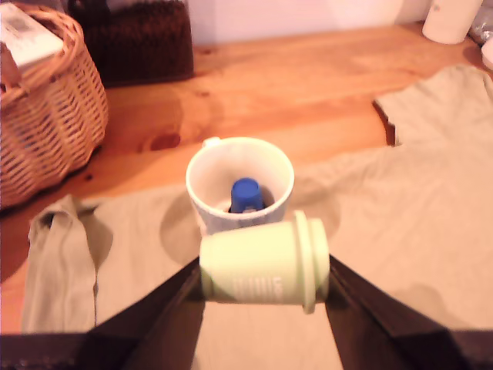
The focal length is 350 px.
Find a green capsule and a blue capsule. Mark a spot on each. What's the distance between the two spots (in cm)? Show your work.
Green capsule: at (266, 263), depth: about 10.9 cm
Blue capsule: at (246, 195), depth: about 28.2 cm
Gap in the image plane: about 1.9 cm
Depth gap = 28.2 - 10.9 = 17.3 cm
Distance = sqrt(gap in the image plane^2 + depth gap^2) = sqrt(1.9^2 + 17.3^2) = 17.4 cm
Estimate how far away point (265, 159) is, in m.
0.286
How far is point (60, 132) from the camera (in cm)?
31.1
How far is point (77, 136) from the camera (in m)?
0.330
